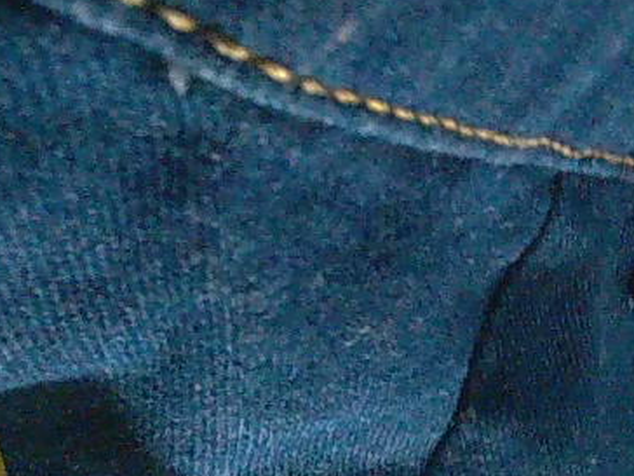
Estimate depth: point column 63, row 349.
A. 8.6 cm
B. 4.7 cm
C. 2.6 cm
A
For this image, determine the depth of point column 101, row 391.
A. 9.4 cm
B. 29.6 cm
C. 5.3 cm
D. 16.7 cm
A
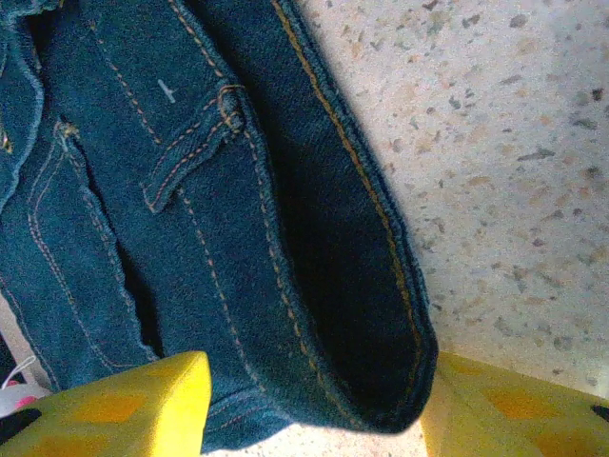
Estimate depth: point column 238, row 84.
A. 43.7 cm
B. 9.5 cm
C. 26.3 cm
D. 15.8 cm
B
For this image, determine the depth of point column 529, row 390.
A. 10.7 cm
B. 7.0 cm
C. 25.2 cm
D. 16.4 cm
B
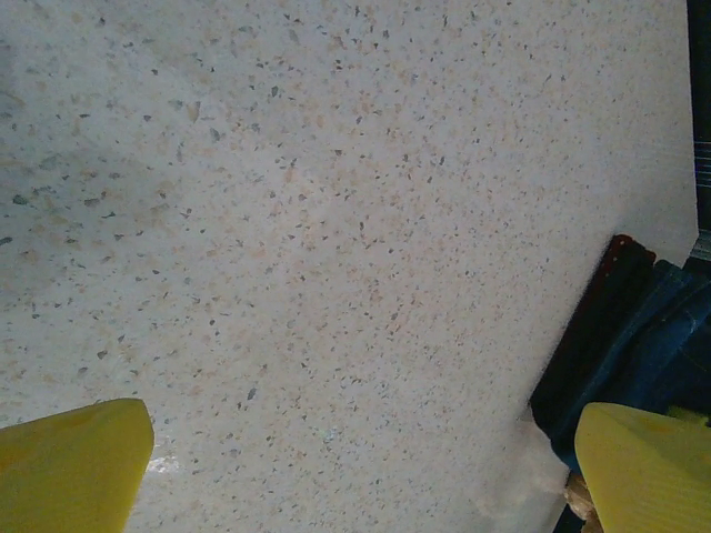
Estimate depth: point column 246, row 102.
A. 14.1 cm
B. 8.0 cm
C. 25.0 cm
A
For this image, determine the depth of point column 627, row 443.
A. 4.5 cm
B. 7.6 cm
B
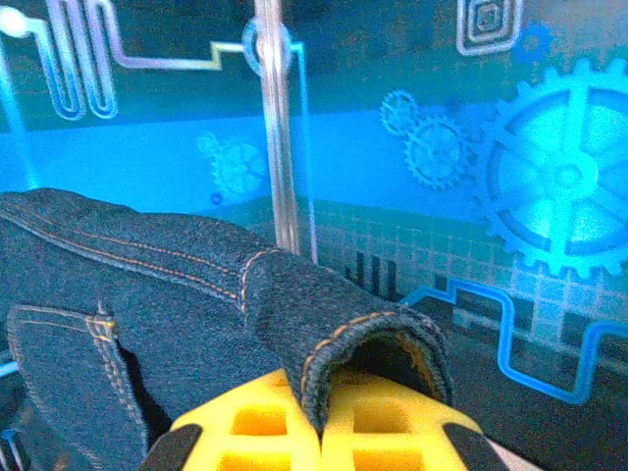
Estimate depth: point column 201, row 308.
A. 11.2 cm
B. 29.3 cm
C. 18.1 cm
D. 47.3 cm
A
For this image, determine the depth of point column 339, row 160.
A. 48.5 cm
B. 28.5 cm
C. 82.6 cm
C
